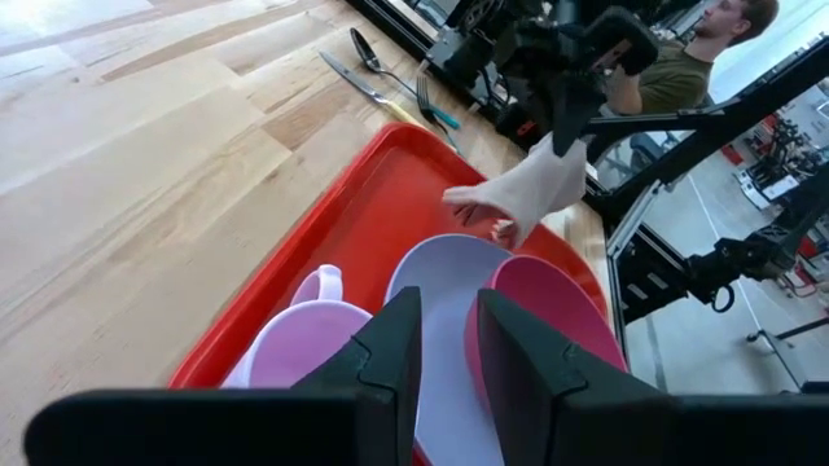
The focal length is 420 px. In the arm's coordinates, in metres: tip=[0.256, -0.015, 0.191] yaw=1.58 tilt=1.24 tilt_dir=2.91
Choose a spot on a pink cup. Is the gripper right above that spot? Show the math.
Pink cup: at (308, 330)
Spot straight below the gripper: below the image
Gap right in the image ≈ -0.001 m
Gap up in the image ≈ 0.059 m
Image right, in the arm's axes = (cos(yaw), sin(yaw)) = (cos(1.58), sin(1.58)) = (-0.009, 1.000)
Image up, in the arm's axes = (-sin(yaw), cos(yaw)) = (-1.000, -0.009)
Move = gap right · image right + gap up · image up = -0.001 · (-0.009, 1.000) + 0.059 · (-1.000, -0.009) = (-0.059, -0.002) m
New position = tip + move = (0.256, -0.015) + (-0.059, -0.002) = (0.197, -0.017) m
Distance to move = √((-0.059)² + (-0.002)²) = 0.059 m
Lined up (within 0.02 m)? 0.059 ≥ 0.02, so no
